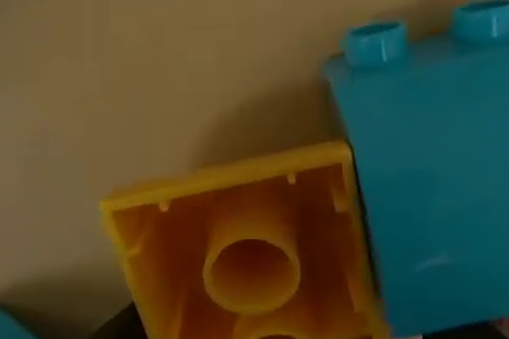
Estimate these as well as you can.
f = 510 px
An arm moving in from the image's right side grabs the first object it reaches horizontally. Which is it, the teal curved brick near <491, 172> or the upturned yellow brick near <251, 272>?
the teal curved brick
Turned a quarter turn counterclockwise, would the upturned yellow brick near <251, 272> sit above the teal curved brick near <491, 172> in the picture?
no
